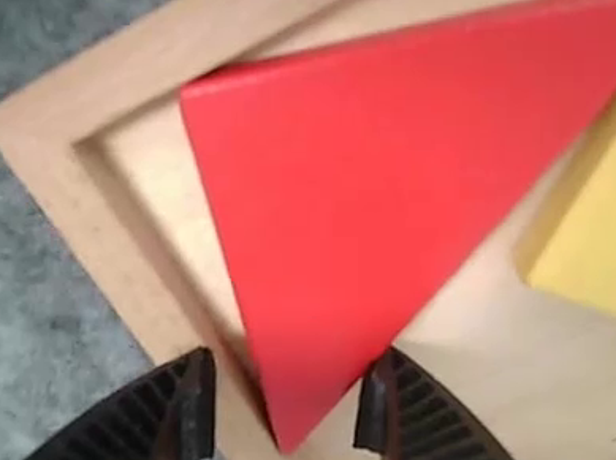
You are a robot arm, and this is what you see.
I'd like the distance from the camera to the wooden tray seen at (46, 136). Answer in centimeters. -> around 10.3 cm
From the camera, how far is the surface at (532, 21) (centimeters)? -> around 10.2 cm
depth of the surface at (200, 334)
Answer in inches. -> around 4.8 in
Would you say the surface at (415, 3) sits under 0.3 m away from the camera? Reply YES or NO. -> YES
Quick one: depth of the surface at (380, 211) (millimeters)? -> around 115 mm
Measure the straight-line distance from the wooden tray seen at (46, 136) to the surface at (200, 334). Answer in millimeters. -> around 42 mm
